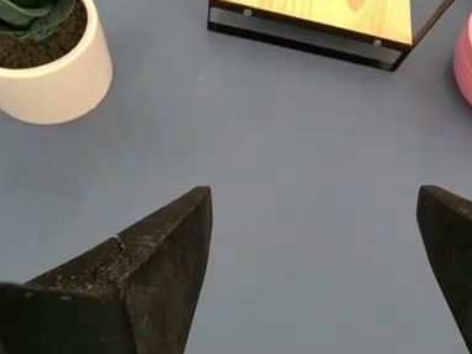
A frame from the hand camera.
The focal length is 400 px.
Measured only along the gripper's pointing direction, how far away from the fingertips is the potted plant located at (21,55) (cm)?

17.6 centimeters.

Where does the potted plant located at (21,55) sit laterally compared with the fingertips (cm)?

My estimate is 18.6 centimeters to the left.

